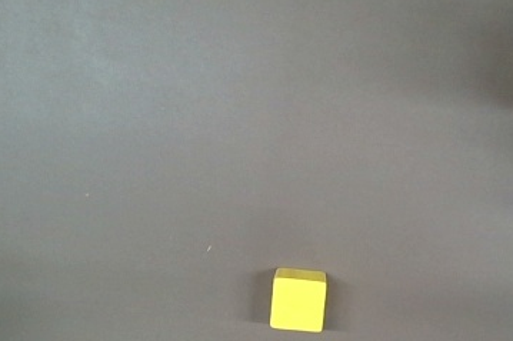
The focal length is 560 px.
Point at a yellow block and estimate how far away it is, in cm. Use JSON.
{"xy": [297, 304], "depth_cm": 51.8}
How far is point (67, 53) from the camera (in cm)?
52.7
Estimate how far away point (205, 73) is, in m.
0.53
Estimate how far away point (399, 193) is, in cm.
55.8
